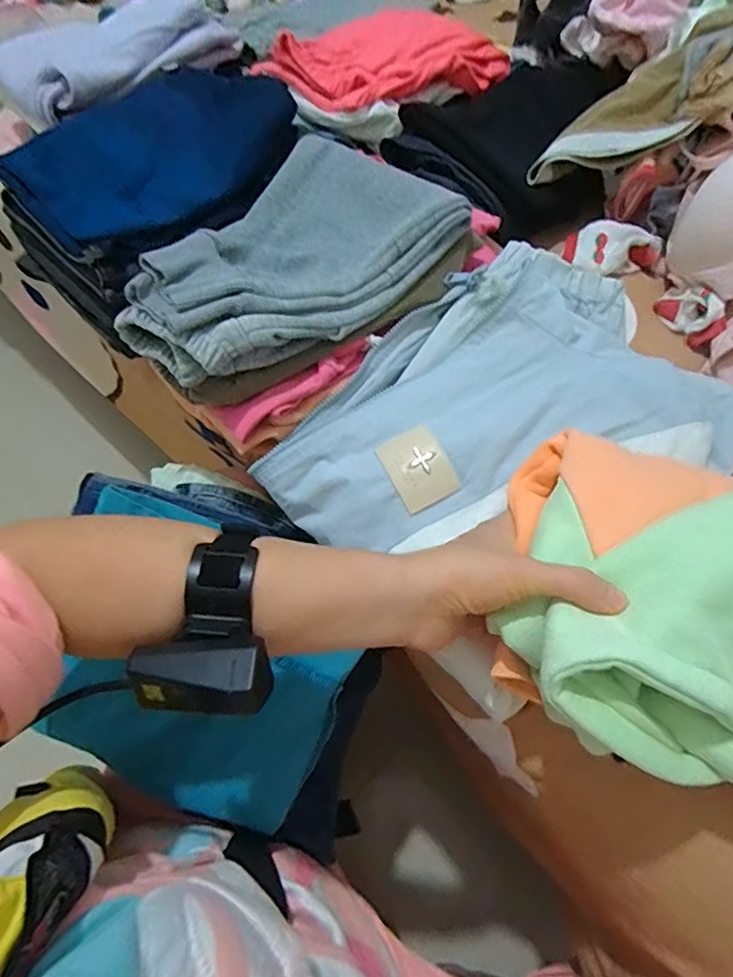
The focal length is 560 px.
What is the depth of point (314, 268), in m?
0.459
